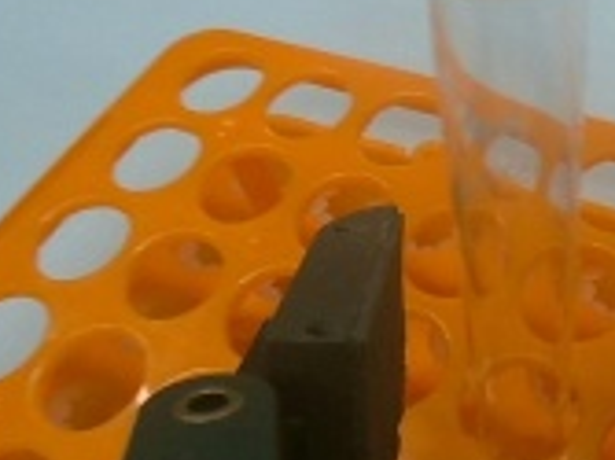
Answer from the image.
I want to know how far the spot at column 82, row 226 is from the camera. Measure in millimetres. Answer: Around 170 mm.
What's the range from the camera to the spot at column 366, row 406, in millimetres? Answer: Its depth is about 73 mm.
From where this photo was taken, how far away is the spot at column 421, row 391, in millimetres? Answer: Looks like 122 mm.
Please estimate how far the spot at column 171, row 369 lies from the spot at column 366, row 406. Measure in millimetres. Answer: Estimated: 71 mm.
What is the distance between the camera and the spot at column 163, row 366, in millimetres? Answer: 139 mm from the camera.
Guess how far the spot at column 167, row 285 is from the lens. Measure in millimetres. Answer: I'd say 152 mm.
